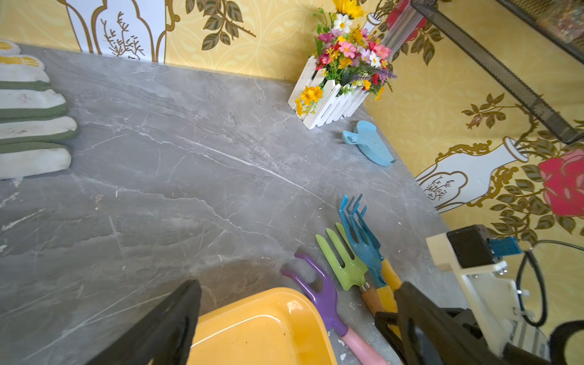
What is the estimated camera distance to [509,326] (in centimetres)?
17.0

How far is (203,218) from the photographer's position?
0.279 m

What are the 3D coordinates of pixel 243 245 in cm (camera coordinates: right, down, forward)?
(-6.9, 8.9, 28.4)

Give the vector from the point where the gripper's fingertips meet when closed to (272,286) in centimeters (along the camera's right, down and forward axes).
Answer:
(-2.8, 8.7, 17.7)

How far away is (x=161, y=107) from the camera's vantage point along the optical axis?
1.120 feet

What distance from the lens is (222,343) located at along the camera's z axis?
21.7 cm

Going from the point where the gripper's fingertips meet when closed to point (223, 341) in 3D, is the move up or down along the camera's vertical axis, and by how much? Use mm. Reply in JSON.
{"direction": "down", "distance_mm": 115}

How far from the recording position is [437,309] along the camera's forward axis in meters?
0.072

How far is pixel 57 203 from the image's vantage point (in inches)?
8.66

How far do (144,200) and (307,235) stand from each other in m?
0.236

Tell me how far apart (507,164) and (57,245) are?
0.815 m

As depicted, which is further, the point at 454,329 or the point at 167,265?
the point at 167,265

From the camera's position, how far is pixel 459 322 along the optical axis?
0.607ft

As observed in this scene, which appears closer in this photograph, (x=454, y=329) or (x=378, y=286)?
(x=454, y=329)

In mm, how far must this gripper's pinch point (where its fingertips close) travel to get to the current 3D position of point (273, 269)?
205

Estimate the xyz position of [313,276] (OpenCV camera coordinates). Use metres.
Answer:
(0.031, 0.140, 0.306)

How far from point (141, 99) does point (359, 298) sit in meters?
0.461

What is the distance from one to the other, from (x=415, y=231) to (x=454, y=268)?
1.052 ft

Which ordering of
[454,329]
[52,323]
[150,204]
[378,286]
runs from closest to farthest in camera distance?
[454,329], [52,323], [150,204], [378,286]

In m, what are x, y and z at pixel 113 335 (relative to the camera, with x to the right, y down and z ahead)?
(-0.168, 0.138, 0.190)

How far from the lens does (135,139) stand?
0.293 meters

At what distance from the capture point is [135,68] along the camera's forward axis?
0.358m

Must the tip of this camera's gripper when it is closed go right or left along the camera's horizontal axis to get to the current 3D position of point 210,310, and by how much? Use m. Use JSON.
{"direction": "left", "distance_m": 0.093}

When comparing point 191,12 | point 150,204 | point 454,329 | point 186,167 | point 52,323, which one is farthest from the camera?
point 191,12

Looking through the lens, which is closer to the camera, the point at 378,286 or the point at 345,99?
the point at 378,286

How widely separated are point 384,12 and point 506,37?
29.0 cm

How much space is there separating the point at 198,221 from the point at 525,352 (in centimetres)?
33.3
